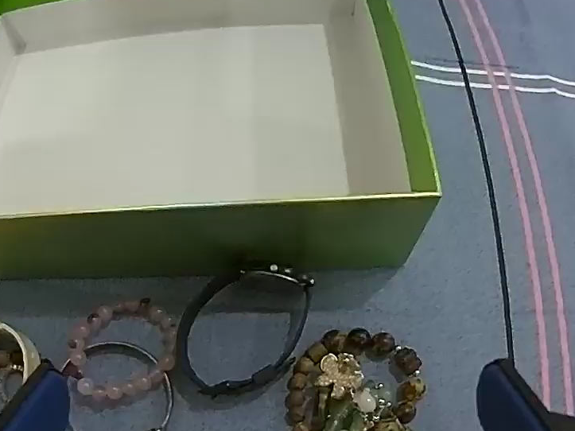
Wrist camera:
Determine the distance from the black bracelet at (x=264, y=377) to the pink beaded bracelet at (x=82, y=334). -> Somewhere around 3.8 inches.
